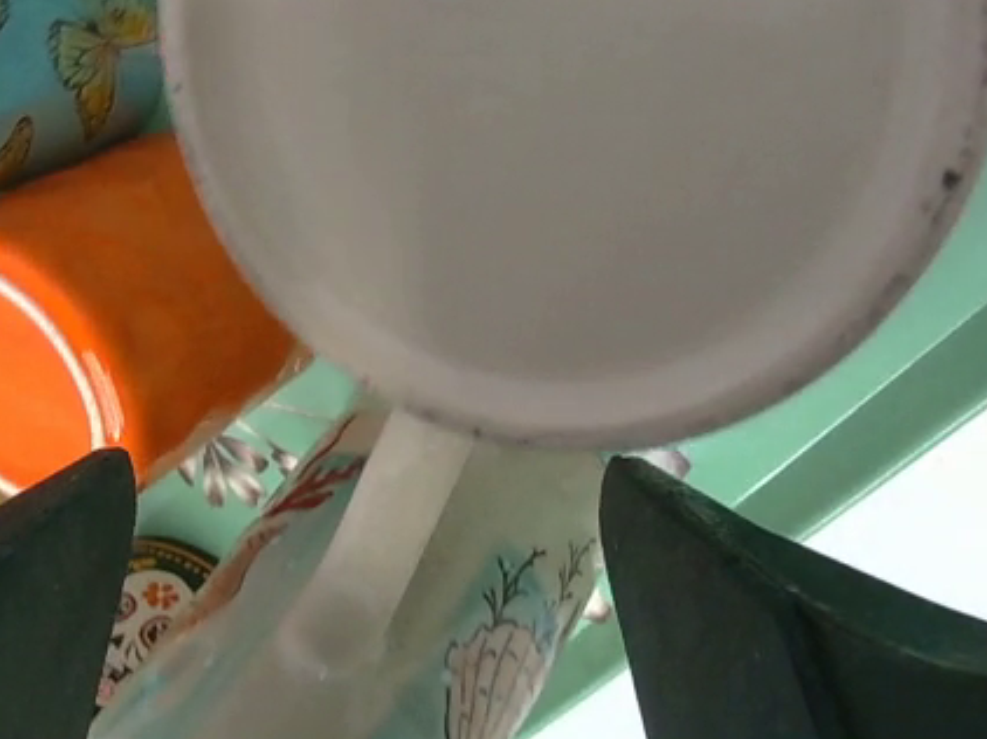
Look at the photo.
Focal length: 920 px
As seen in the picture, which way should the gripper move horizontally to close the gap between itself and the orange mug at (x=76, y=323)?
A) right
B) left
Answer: B
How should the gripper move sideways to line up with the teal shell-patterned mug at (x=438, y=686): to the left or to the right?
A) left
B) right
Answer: B
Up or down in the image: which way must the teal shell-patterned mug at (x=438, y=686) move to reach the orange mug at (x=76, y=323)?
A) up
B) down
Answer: A
